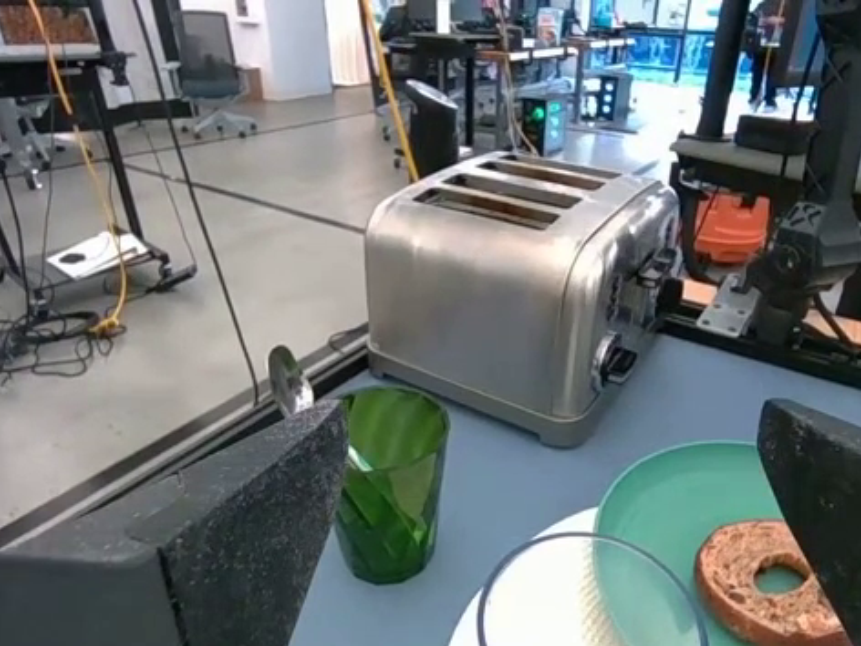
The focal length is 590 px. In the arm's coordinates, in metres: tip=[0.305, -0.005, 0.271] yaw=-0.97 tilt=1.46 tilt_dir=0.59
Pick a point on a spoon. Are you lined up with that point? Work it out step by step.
Spoon: at (287, 380)
Where the gripper would land if lowered straight down: below the picture
Offset right in the picture ≈ -0.131 m
Offset up in the picture ≈ 0.221 m
Picture right, in the arm's axes = (cos(yaw), sin(yaw)) = (cos(-0.97), sin(-0.97)) = (0.565, -0.825)
Picture up, in the arm's axes = (-sin(yaw), cos(yaw)) = (0.825, 0.565)
Move = offset right × picture right + offset up × picture up = -0.131 × (0.565, -0.825) + 0.221 × (0.825, 0.565) = (0.108, 0.233) m
Target = tip + move = (0.305, -0.005) + (0.108, 0.233) = (0.413, 0.228) m
Length of the move = √(0.108² + 0.233²) = 0.257 m
Lined up (within 0.02 m)? 0.257 ≥ 0.02, so no
